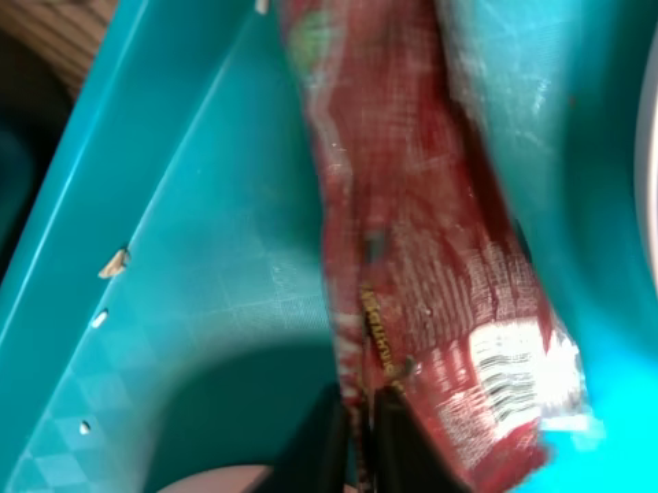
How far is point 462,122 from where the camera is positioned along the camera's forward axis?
89 mm

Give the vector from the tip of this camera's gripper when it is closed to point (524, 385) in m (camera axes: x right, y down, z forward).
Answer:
(0.041, 0.000, 0.009)

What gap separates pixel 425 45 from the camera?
0.277ft

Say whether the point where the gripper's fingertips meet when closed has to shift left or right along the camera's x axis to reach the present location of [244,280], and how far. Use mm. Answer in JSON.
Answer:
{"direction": "left", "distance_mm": 27}

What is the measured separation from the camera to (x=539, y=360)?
0.103 metres

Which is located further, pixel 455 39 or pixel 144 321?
pixel 144 321

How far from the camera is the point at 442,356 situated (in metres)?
0.098

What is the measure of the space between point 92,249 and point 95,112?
3.4 centimetres

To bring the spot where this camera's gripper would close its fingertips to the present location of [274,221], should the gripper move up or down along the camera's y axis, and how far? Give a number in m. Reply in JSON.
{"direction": "up", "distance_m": 0.040}

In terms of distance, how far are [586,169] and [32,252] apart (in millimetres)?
122

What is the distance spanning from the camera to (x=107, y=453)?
0.454ft

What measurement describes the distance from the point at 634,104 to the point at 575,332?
0.183 feet

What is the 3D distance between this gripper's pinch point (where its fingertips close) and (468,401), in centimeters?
2.7

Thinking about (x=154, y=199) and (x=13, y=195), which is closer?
(x=13, y=195)

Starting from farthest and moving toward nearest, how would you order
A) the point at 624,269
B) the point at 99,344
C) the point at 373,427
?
the point at 99,344
the point at 624,269
the point at 373,427

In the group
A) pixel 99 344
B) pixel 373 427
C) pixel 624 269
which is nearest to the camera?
pixel 373 427

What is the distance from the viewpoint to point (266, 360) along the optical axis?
12.1 centimetres

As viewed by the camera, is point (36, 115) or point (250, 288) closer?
point (36, 115)

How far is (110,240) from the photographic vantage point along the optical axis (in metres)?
0.109

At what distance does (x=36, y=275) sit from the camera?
0.102m

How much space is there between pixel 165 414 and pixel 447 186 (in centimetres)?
10.2

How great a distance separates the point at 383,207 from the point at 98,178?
6.0cm

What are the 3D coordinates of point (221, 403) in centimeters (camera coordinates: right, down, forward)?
(-3.0, 4.4, 12.7)

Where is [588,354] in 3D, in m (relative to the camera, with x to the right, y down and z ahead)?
(0.068, 0.028, 0.111)

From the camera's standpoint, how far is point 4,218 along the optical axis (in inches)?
3.54

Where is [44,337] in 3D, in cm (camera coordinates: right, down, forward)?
(-7.1, 2.3, 11.6)

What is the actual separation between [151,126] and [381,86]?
0.161ft
